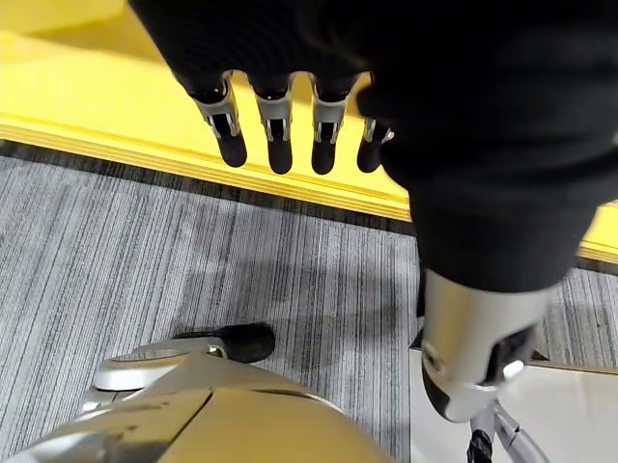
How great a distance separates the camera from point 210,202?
596 millimetres

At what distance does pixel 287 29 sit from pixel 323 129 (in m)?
0.09

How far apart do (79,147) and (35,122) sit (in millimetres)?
51

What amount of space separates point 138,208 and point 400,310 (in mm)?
566

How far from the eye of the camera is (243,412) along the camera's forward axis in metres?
0.15

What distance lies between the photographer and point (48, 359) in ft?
1.52

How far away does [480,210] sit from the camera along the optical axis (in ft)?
0.20

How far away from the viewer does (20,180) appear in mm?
526

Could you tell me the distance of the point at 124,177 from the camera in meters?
0.57

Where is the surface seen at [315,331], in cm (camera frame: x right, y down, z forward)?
(-0.6, 17.8, 56.3)

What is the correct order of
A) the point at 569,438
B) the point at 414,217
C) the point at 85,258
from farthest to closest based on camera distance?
the point at 85,258 → the point at 569,438 → the point at 414,217

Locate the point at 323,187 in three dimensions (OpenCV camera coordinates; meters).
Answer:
(0.009, -0.081, 0.446)

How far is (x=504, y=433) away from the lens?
36.3 cm

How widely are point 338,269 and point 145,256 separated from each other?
0.37 m

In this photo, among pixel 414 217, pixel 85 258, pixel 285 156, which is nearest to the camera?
pixel 414 217

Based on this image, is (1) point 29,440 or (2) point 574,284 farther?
(2) point 574,284

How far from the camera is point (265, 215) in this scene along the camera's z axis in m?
0.61

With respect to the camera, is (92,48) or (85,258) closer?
(92,48)

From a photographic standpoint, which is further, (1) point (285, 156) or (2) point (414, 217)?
(1) point (285, 156)

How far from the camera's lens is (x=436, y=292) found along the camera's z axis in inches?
3.84

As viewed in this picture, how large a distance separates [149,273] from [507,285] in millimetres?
583

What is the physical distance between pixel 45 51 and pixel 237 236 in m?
0.38

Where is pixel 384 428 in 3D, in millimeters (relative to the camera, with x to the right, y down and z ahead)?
(123, 351, 538)
